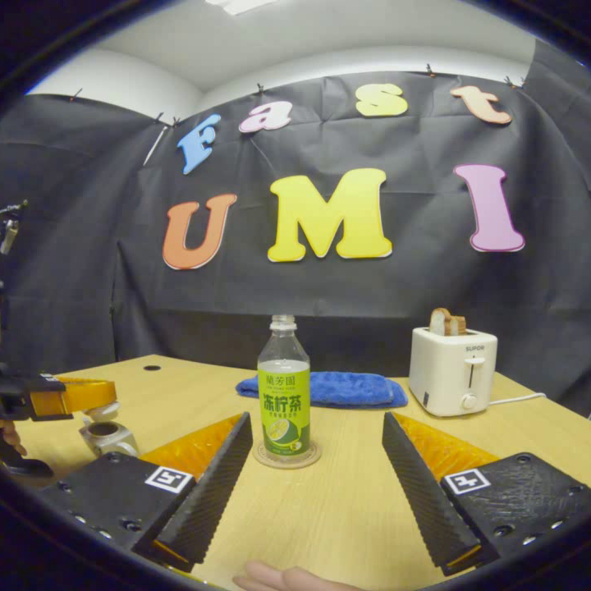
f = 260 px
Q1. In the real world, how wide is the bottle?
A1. 5.5 centimeters, roughly.

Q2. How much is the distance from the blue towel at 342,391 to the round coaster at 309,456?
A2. It's about 21.1 centimeters.

